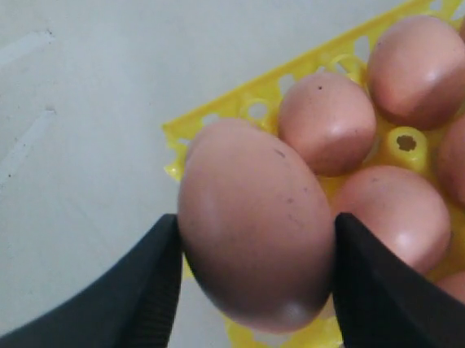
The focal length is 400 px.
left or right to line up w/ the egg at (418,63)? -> right
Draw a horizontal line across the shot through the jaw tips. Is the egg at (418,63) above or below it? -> above
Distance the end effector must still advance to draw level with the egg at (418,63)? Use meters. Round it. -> 0.06 metres
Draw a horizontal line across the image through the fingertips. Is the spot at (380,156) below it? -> no
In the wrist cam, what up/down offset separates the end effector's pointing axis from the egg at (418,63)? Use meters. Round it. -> 0.04 metres up
